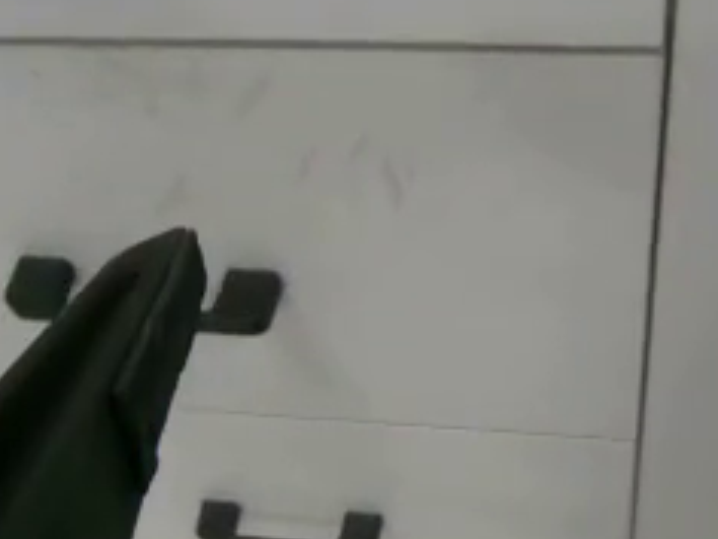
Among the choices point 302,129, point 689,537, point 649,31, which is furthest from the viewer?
point 689,537

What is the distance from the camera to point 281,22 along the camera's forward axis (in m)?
0.24

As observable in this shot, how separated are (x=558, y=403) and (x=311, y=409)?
103 mm

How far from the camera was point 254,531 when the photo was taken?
21.97 inches

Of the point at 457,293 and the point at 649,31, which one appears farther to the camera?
the point at 457,293

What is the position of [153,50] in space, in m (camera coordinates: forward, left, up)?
(0.254, 0.048, 0.052)

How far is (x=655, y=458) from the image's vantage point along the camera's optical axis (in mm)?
391

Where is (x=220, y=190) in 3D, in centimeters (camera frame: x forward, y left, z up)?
(30.0, 3.8, 2.2)

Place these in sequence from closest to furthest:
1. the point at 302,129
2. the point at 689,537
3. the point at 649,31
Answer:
the point at 649,31, the point at 302,129, the point at 689,537

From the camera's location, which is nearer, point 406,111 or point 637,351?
point 406,111

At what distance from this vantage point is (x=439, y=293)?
0.32 meters

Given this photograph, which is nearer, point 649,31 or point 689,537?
point 649,31

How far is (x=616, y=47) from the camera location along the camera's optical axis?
0.724 feet

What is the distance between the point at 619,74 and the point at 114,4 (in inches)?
4.60

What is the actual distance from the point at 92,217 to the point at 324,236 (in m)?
0.07

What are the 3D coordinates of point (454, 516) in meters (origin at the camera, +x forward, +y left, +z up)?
(0.485, -0.048, -0.121)

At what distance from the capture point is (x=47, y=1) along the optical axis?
247 mm

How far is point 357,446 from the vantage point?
43.8 centimetres

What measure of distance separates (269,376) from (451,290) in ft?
0.34

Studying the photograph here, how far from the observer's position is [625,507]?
440 millimetres

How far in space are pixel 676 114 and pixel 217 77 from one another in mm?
113

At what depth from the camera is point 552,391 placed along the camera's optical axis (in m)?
0.36

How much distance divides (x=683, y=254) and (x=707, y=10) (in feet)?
0.30
